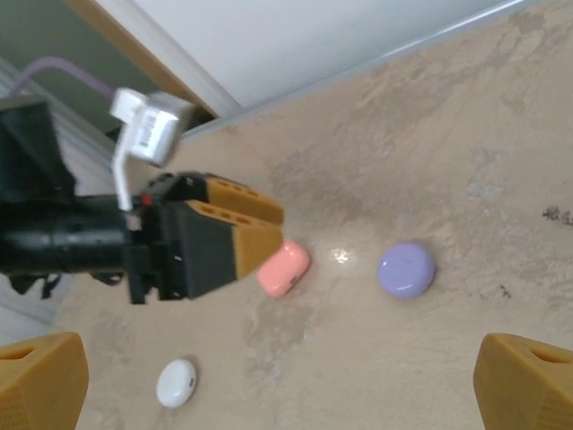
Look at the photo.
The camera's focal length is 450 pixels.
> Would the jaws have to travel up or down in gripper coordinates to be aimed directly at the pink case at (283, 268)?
down
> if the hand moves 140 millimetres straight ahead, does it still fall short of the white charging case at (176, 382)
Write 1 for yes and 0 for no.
1
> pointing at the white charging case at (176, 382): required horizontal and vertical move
left by 112 millimetres and down by 326 millimetres
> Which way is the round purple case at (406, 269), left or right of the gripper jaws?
right
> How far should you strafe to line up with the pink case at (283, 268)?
right by 2 millimetres
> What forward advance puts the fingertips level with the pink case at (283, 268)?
317 millimetres
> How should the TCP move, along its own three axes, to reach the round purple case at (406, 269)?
right by 106 millimetres, down by 156 millimetres and forward by 241 millimetres
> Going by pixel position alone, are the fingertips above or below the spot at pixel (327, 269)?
below
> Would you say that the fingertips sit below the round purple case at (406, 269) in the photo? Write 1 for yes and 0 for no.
1
